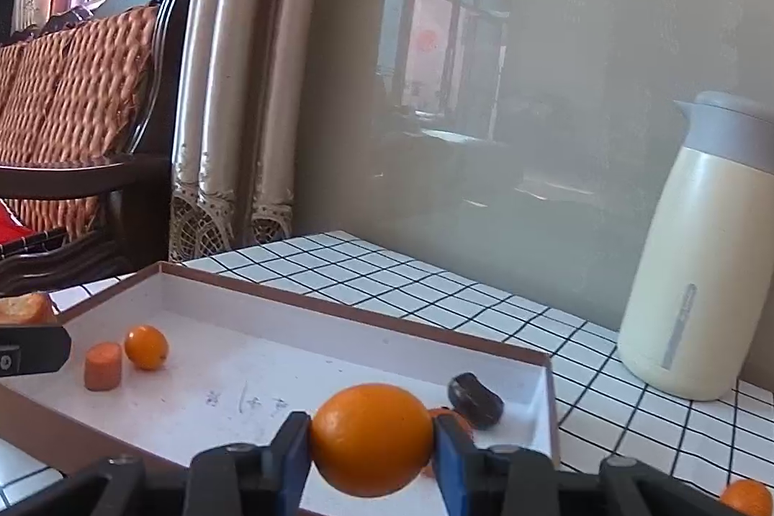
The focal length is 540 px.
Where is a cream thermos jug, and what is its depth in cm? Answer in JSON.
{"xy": [703, 275], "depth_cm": 40.1}
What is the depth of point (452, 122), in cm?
67.3
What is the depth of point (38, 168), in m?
0.655
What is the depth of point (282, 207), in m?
0.810
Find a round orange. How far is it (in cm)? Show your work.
Pixel: (371, 438)
Endpoints: (371, 383), (371, 496)
Apparent span = 496 − 383 = 113 px
Physical span ≈ 3.0 cm
Depth = focal length × physical span / apparent span = 540 × 3.0 / 113 = 14.3 cm
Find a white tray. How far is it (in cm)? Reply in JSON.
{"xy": [255, 354], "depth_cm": 41.6}
